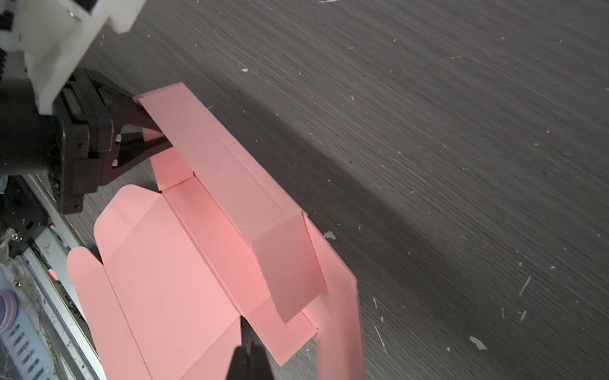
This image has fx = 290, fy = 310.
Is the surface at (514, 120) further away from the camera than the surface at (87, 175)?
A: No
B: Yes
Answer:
B
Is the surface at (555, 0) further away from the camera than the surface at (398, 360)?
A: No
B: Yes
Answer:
B
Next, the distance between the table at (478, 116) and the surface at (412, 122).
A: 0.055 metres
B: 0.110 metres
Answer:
A
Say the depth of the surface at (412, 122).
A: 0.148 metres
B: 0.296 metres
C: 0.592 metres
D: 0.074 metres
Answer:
B
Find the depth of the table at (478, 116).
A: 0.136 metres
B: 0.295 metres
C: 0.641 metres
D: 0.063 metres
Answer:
B
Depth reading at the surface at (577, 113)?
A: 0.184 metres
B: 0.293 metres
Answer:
B
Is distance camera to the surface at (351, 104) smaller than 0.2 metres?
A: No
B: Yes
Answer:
A
